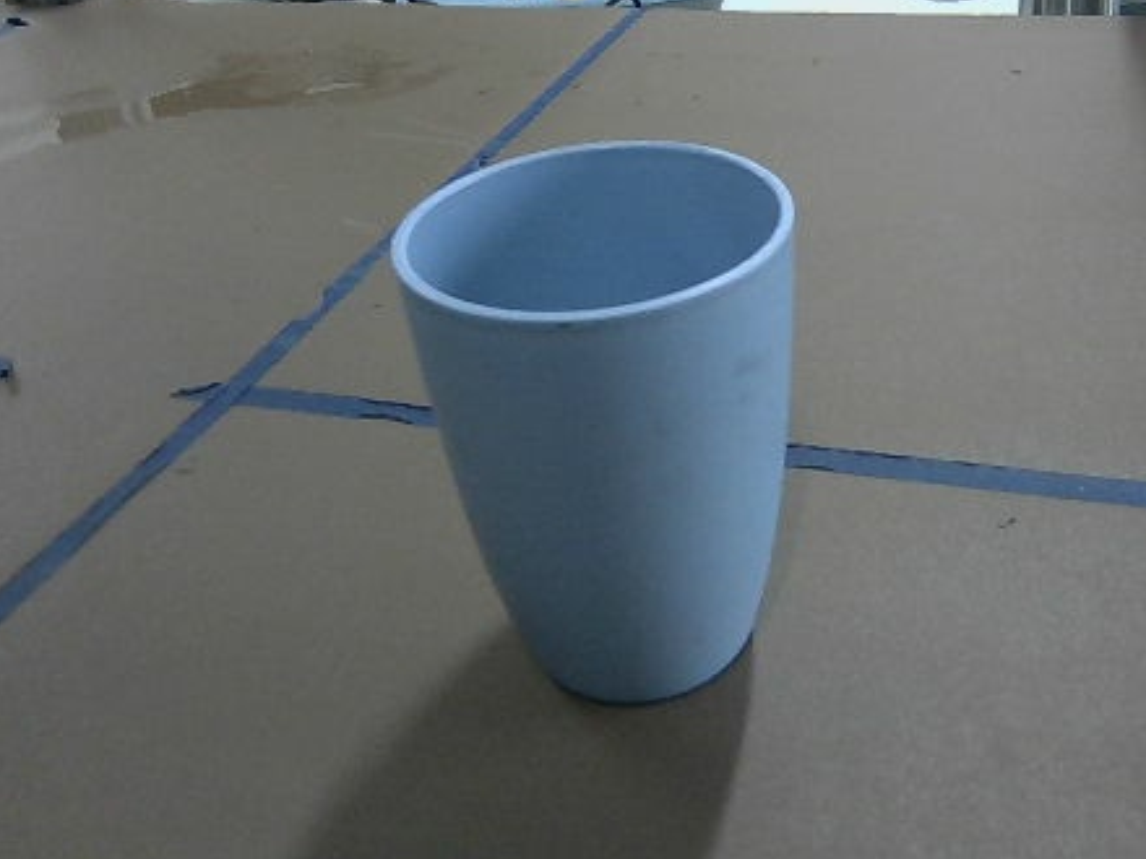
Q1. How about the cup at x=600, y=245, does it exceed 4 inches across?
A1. nope

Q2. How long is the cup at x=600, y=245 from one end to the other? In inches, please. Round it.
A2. 5 inches

